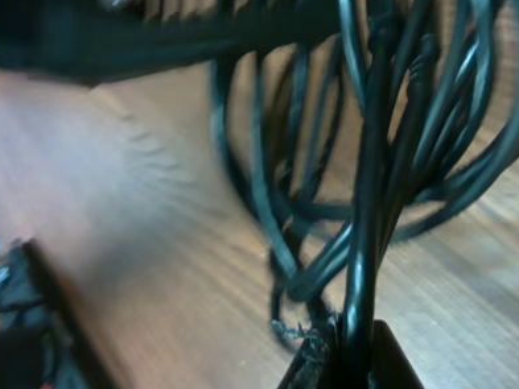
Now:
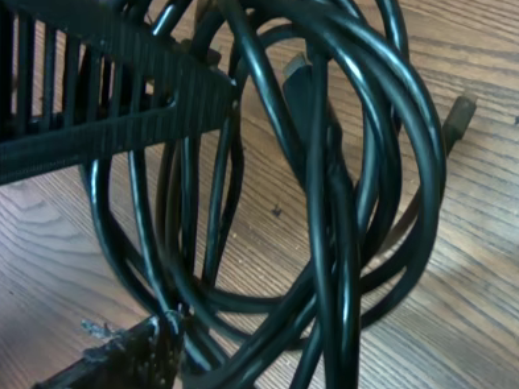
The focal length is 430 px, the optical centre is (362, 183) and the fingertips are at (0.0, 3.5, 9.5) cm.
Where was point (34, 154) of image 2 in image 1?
[185, 37]
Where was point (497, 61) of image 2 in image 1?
out of view
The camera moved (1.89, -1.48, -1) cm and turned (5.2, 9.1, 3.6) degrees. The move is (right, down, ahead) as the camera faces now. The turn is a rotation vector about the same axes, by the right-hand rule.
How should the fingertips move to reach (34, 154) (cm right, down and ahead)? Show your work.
In image 1: (185, 37)
Lens distortion: small
Corrected for the turn = (185, 37) rotated by (-5.2, -9.1, -3.6) degrees = (96, 83)
Parallax in y = 83 - 154 = -71 px
Pixels from centre = 83 - 183 = -100 px
Depth = (focal length * move down - pixels from centre * move ahead) / parallax = (430 * (-1.48) - (-100) * (-1)) / (-71) = (-636.4 - 100) / (-71) = -736.4 / (-71) = 10.4 cm
Right of the camera = (x - centre x) * depth / focal length = (34 - 362) * 10.4 / 430 = -7.9 cm
Down from the camera = (y - centre y) * depth / focal length = (154 - 183) * 10.4 / 430 = -0.7 cm
Offset = (right, down, depth) - fingertips = (-7.9, -0.7, 10.4) - (0.0, 3.5, 9.5) = (-7.9, -4.2, 0.9) cm
Between the fingers? no
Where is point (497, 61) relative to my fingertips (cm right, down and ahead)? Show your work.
In image 1: out of view, so can't triangulate
Depth: about 27.5 cm
Right of the camera = (x - centre x) * depth / focal length = (497 - 362) * 27.5 / 430 = 8.6 cm
Down from the camera = (y - centre y) * depth / focal length = (61 - 183) * 27.5 / 430 = -7.8 cm
Offset = (right, down, depth) - fingertips = (8.6, -7.8, 27.5) - (0.0, 3.5, 9.5) = (8.6, -11.3, 18.0) cm
Between the fingers? no
